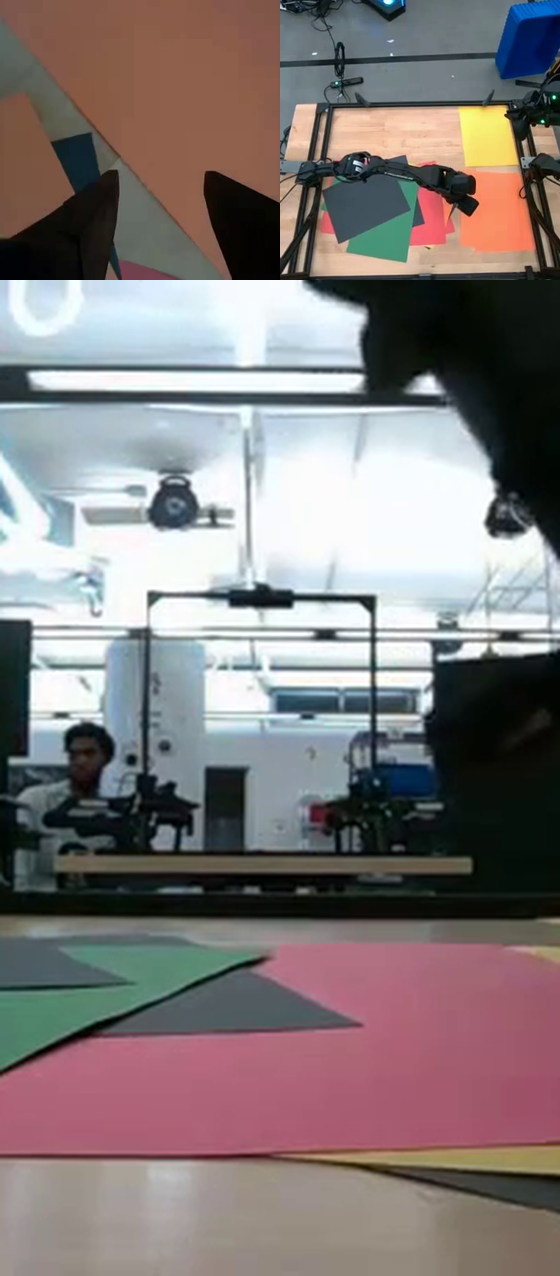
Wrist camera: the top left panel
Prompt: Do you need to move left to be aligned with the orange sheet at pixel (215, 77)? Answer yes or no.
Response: No.

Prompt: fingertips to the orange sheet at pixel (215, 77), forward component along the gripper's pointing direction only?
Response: 86 millimeters.

